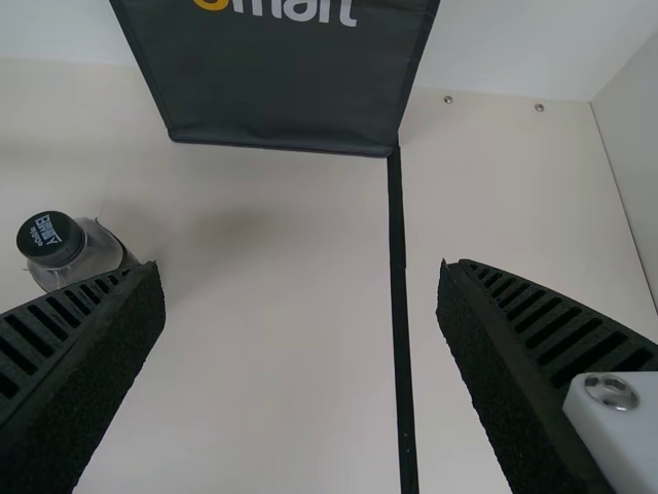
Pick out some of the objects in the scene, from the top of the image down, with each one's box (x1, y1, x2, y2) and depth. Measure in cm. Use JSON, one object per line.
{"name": "black fabric storage bin", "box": [110, 0, 439, 156], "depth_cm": 43.0}
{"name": "clear bottle with black cap", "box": [16, 211, 137, 292], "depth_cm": 28.4}

